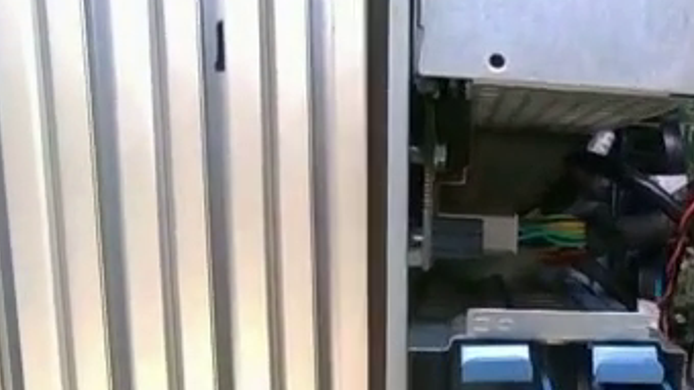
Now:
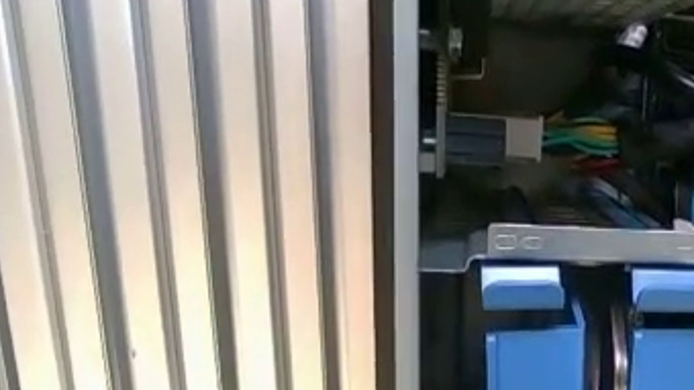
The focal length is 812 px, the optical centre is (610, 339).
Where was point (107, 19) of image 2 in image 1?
[132, 132]
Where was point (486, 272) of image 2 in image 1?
[465, 350]
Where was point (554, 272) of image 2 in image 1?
[524, 349]
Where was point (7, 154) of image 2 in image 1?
[35, 251]
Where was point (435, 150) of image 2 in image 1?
[422, 246]
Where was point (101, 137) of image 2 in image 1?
[121, 236]
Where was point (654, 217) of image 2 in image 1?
[621, 300]
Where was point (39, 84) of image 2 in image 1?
[68, 190]
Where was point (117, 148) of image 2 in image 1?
[135, 244]
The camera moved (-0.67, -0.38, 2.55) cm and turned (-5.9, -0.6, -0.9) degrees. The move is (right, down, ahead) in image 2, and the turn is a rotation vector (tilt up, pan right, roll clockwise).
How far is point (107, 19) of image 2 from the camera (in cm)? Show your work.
In image 1: (132, 132)
Lens distortion: too large to triangulate
Estimated depth: about 27.0 cm
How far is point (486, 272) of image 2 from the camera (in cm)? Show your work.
In image 1: (465, 350)
Lens distortion: small
With the camera's turn undone = (465, 350) rotated by (5.9, 0.6, 0.9) degrees = (474, 264)
Parallax in x = 474 - 486 = -12 px
Pixels from centre = 474 - 610 = -136 px
Depth = (focal length * move right - pixels from centre * move ahead) / parallax = (812 * (-0.67) - (-136) * 2.55) / (-12) = (-544.04 - (-346.8)) / (-12) = -197.24 / (-12) = 16.4 cm
